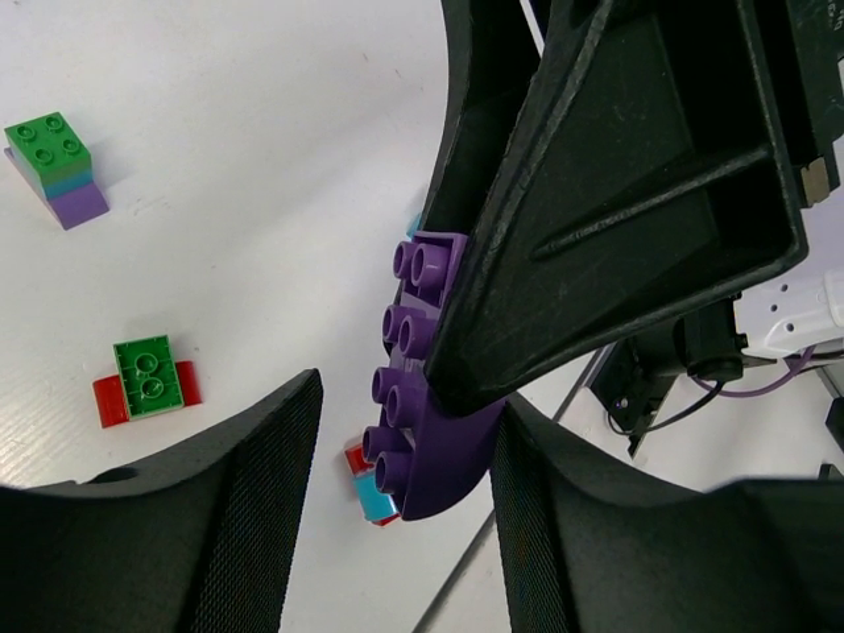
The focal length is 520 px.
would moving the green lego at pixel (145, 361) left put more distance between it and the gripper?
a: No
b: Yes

b

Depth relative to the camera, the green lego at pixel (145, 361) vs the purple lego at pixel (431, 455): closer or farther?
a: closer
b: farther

b

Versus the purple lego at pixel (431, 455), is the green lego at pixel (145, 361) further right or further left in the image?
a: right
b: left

b

